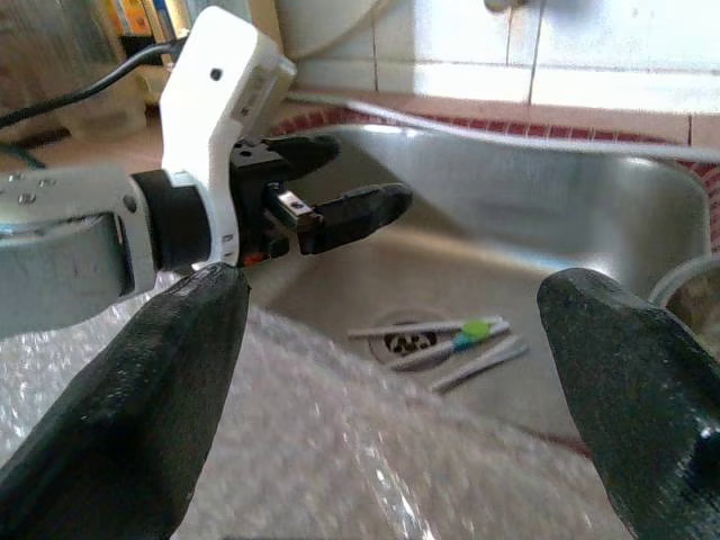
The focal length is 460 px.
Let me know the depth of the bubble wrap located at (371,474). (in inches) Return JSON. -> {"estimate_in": 6.0}
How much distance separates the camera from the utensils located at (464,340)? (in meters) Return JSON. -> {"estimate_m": 0.419}
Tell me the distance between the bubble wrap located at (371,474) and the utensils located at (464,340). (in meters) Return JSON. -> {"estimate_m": 0.283}
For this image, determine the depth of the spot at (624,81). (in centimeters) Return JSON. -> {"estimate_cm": 42.6}
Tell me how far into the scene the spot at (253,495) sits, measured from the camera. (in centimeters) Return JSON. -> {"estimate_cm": 15.3}
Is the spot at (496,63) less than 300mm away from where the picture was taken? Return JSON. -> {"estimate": false}
